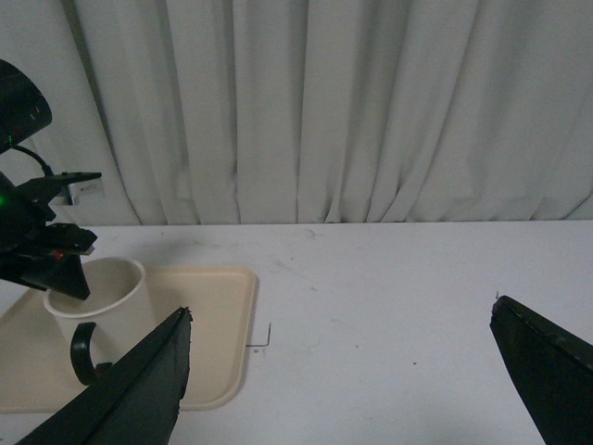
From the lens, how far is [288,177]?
0.596 metres

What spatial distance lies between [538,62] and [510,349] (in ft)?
1.795

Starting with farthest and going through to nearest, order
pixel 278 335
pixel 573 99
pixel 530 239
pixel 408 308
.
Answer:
1. pixel 530 239
2. pixel 573 99
3. pixel 408 308
4. pixel 278 335

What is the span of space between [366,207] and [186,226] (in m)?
0.318

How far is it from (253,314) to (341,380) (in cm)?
14.0

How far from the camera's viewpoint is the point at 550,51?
1.587 feet

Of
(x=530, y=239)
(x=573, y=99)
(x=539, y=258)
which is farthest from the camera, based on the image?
(x=530, y=239)

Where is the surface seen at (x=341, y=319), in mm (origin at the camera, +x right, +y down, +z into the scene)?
(56, 115, 461)

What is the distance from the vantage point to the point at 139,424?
0.072m

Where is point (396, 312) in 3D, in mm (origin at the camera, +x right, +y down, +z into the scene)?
(127, 110, 470)

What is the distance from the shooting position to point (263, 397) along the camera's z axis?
1.204 ft

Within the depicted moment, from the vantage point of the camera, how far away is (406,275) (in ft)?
1.756

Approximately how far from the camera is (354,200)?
63.0 centimetres

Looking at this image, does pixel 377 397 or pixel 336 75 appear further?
pixel 336 75

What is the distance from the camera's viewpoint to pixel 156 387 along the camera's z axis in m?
0.078

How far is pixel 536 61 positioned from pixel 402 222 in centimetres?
30.5

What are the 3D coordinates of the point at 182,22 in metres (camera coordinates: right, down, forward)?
(-0.141, -0.252, 0.451)

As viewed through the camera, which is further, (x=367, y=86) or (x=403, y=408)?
(x=367, y=86)

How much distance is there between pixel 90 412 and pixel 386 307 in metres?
0.448

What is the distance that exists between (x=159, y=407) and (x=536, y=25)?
597mm

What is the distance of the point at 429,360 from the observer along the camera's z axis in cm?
40.6

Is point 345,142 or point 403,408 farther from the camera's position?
point 345,142

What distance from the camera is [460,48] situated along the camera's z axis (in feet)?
1.561
